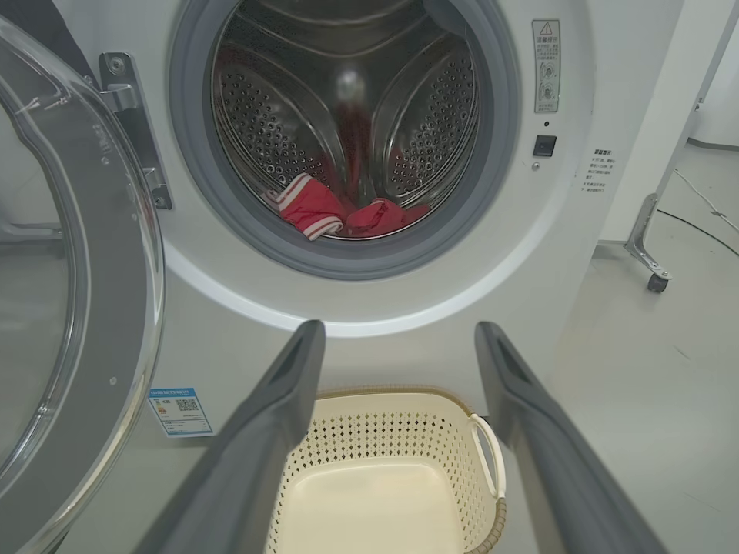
Question: Is pixel (191, 251) more than 1000mm from where the picture was taken?
(A) No
(B) Yes
Answer: (A)

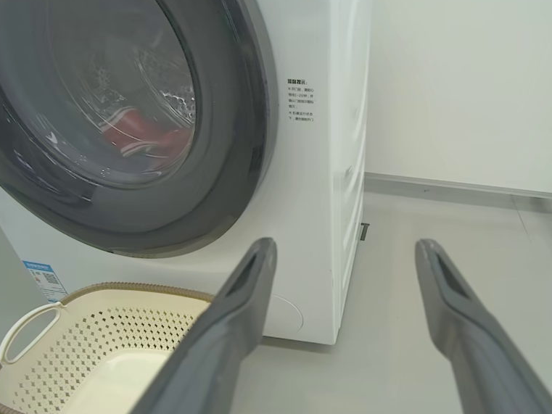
Question: Is pixel (451, 43) more than 1000mm from where the picture was taken?
(A) No
(B) Yes
Answer: (A)

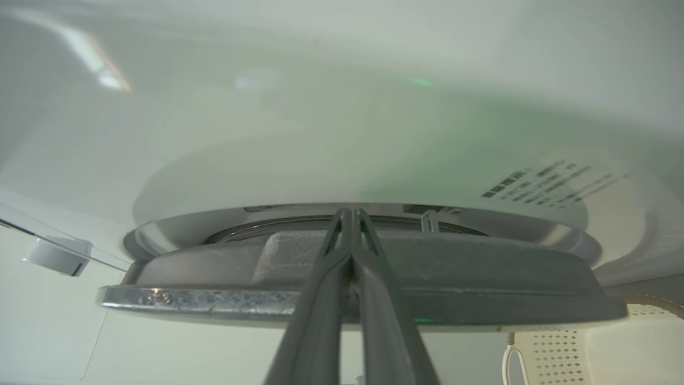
Question: Is pixel (533, 364) more than 300mm from where the picture was taken?
(A) Yes
(B) No
Answer: (A)

